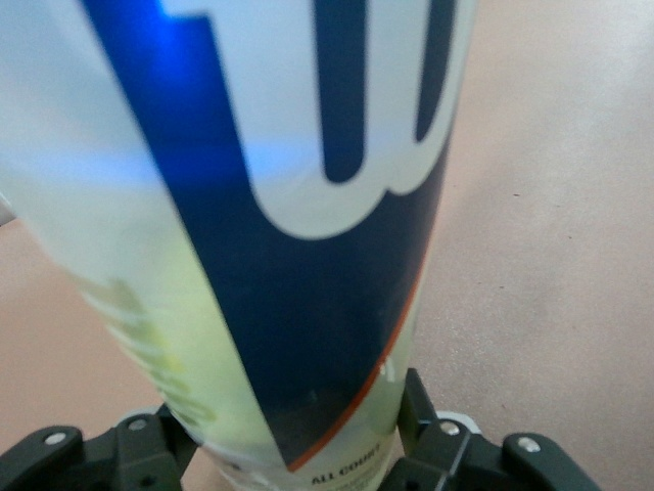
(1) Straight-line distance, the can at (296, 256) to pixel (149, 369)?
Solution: The distance is about 4.5 cm.
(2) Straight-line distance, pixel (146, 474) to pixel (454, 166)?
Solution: The distance is about 29.5 cm.
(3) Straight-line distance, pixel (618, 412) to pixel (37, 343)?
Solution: The distance is about 31.6 cm.
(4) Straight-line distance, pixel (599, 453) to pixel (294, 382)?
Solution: The distance is about 16.4 cm.
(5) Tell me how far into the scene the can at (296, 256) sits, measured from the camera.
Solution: It's 5.7 cm away.
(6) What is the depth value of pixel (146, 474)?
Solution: Approximately 8.5 cm.
